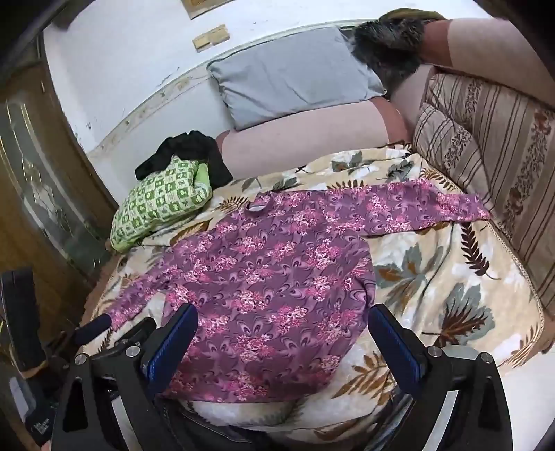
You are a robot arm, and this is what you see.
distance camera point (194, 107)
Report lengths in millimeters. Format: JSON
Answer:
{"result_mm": 813}
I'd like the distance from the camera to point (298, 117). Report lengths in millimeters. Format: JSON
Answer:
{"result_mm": 639}
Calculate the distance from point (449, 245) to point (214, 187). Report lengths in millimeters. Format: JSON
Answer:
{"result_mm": 770}
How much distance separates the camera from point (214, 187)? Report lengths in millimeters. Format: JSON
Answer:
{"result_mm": 784}
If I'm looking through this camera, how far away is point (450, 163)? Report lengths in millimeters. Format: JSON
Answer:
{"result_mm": 314}
